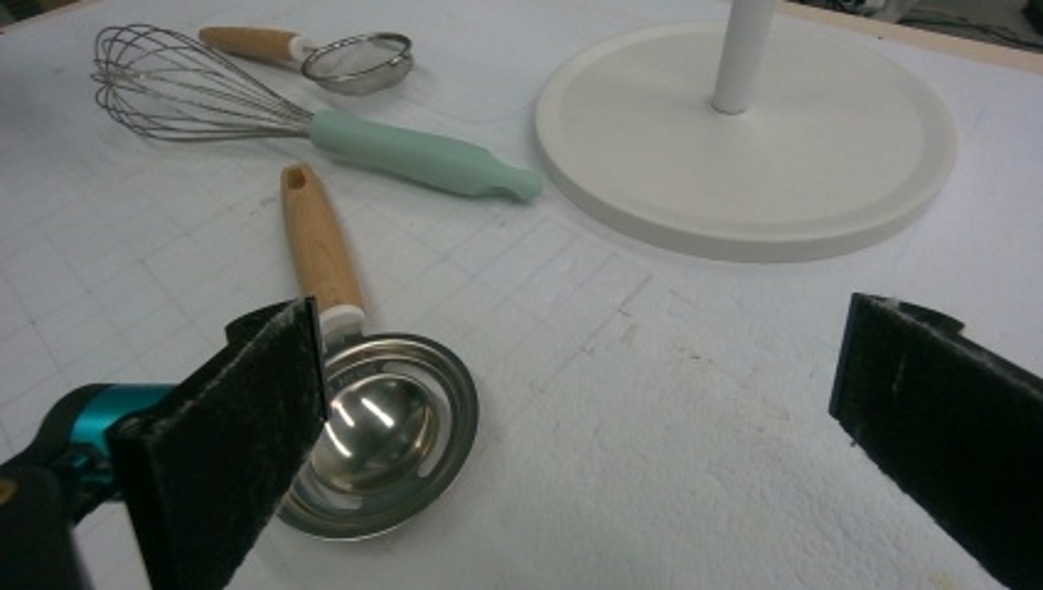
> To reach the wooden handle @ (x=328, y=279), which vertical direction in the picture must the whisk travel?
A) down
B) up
A
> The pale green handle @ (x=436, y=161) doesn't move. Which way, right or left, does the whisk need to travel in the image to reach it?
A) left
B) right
B
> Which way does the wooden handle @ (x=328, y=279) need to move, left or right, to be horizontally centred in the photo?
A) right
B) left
A
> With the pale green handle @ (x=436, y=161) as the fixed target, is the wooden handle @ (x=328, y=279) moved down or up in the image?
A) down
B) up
B
